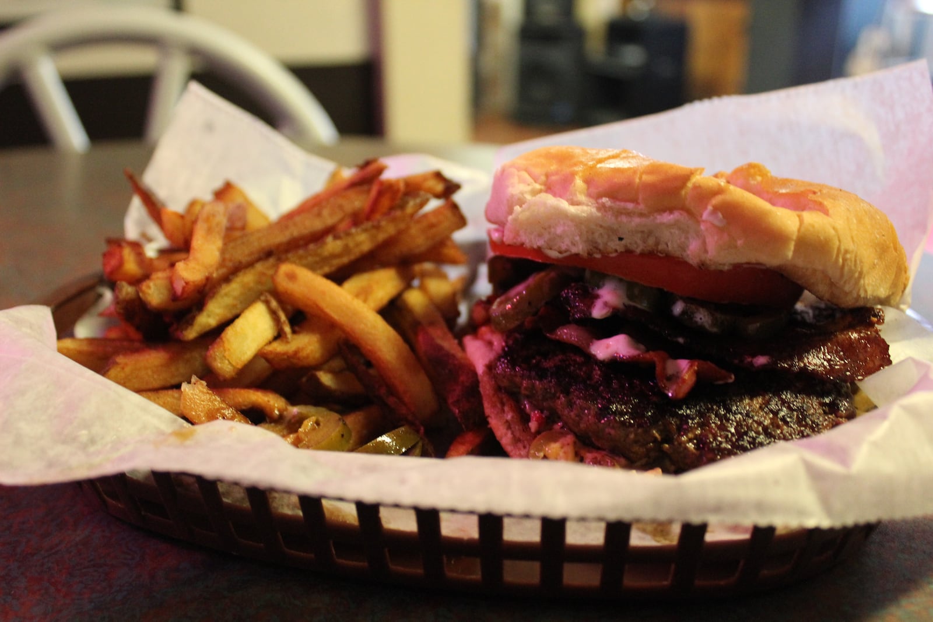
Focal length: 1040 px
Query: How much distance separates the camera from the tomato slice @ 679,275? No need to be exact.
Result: Roughly 30 cm.
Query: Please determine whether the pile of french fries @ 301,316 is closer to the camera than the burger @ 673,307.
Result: No.
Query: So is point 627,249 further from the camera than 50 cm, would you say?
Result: No.
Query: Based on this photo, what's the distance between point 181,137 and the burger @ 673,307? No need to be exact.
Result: Roughly 24 cm.
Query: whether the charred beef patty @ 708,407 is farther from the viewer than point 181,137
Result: No.
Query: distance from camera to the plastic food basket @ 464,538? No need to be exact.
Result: Roughly 25 cm.
